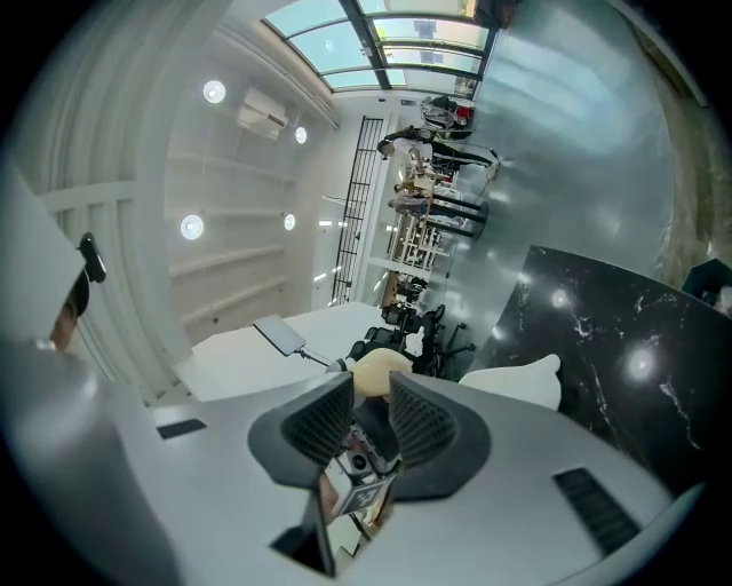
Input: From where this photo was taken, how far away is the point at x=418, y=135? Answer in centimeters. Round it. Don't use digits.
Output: one hundred sixty-five centimetres
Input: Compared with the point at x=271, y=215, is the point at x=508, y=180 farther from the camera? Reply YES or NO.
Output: NO
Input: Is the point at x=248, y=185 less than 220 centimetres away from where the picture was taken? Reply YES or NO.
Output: NO
